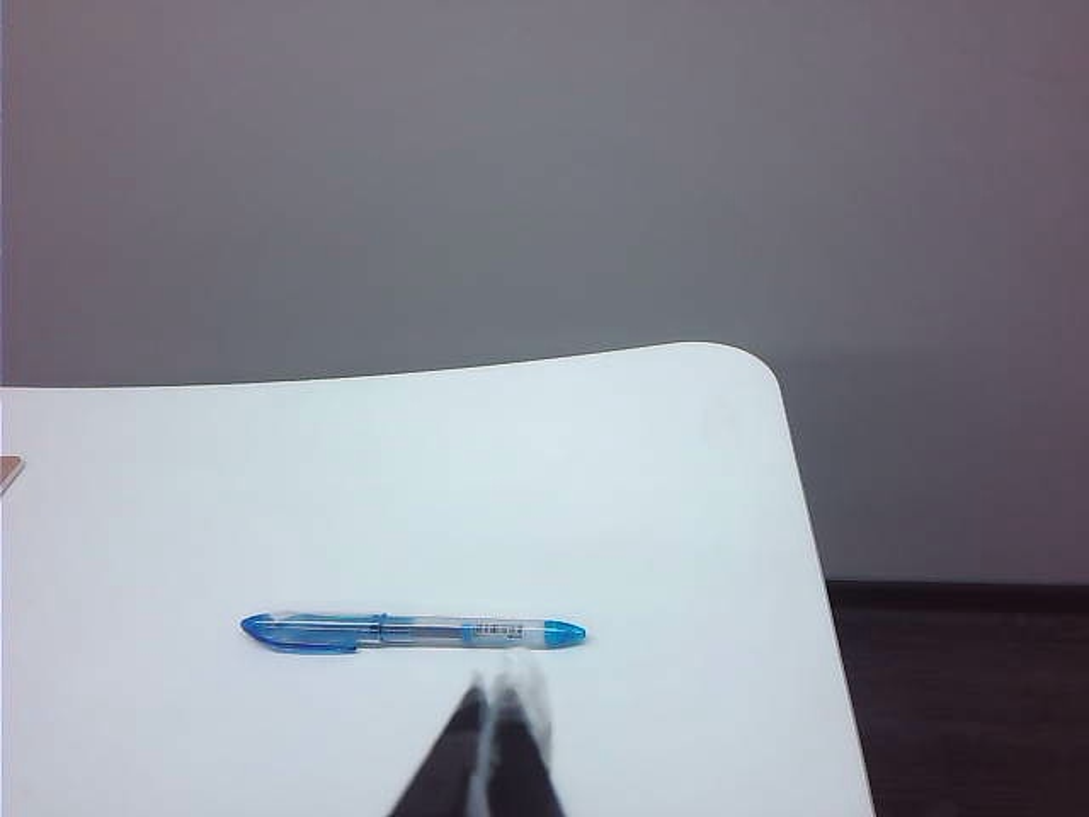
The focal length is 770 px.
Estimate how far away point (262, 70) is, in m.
0.707
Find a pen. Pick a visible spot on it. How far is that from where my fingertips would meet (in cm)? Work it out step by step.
Where the fingertips would meet: at (481, 707), depth ≈ 9.6 cm
Pen: at (416, 630), depth ≈ 33.7 cm
Ahead = object depth - fingertip depth = 33.7 - 9.6 = 24.1 cm
Right of the fingertips ≈ -5.1 cm
Down from the fingertips ≈ 6.0 cm
Straight-line distance = √(ahead² + right² + down²) = √(24.1² + (-5.1)² + 6.0²) = 25.4 cm
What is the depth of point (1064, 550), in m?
0.976
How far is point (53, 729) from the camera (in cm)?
31.6
